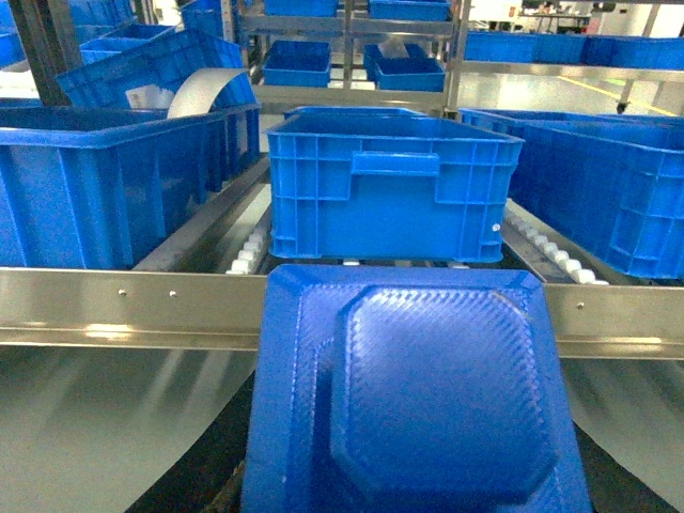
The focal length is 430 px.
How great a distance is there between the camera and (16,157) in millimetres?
427

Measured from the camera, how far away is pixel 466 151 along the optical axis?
511 millimetres

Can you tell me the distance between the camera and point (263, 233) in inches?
26.84

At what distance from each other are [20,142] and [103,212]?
0.306 feet

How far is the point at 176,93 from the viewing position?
0.830m

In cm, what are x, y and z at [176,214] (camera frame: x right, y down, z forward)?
(-26.6, -8.1, 65.7)

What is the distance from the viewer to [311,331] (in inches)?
2.62

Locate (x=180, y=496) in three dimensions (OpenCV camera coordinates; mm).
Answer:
(-24, 33, 61)

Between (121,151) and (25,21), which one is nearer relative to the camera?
(121,151)

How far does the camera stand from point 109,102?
88.9 centimetres

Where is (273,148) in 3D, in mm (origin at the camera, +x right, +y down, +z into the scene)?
(-92, -141, 507)

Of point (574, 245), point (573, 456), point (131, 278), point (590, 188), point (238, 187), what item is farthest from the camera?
point (238, 187)

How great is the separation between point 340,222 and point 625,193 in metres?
0.365

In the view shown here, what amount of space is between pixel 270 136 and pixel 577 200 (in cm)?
46.8

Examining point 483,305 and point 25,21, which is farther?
point 25,21

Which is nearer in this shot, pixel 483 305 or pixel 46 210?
pixel 483 305

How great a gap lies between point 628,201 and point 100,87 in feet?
3.169

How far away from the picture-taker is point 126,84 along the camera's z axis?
0.880 m

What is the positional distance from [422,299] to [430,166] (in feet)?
1.515

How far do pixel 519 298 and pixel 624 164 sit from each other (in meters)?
0.593

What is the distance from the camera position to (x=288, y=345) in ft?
0.216

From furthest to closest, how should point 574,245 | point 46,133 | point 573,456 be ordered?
point 574,245
point 46,133
point 573,456

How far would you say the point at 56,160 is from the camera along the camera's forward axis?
429mm
